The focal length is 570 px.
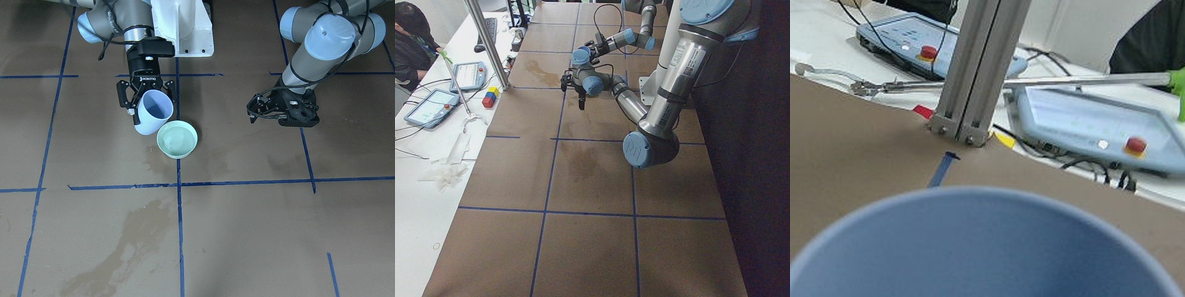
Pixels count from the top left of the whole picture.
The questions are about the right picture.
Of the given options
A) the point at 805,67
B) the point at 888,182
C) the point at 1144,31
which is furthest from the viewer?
the point at 1144,31

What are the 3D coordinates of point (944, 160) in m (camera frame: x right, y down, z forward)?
(-0.046, 0.013, 0.612)

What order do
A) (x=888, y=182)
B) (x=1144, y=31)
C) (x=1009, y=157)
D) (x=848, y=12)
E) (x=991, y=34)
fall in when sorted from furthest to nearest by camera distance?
(x=1144, y=31), (x=848, y=12), (x=1009, y=157), (x=991, y=34), (x=888, y=182)

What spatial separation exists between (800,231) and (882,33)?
0.687m

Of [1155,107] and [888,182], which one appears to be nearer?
[888,182]

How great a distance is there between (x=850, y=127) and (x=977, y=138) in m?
0.142

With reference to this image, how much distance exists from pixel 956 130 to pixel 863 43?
51.2 centimetres

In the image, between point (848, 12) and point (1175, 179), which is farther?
point (848, 12)

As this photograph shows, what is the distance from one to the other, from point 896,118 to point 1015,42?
0.170 meters

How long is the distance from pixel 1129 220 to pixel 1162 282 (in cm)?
42.0

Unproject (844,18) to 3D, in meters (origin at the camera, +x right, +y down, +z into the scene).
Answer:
(-0.305, -0.280, 1.183)

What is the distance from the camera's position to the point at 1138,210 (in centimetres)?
64.7

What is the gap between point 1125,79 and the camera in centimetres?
111.0

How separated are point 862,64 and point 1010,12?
19.66 inches

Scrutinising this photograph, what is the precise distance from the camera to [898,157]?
0.590 m

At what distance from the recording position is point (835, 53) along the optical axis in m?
1.015

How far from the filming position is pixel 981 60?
600 millimetres

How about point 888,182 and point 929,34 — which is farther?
point 929,34

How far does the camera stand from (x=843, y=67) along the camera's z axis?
974 millimetres

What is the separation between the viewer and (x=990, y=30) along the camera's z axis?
1.918ft

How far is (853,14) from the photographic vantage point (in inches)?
47.64

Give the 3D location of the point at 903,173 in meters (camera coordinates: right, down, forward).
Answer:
(-0.084, 0.025, 0.570)

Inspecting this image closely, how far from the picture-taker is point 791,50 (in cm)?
96.8
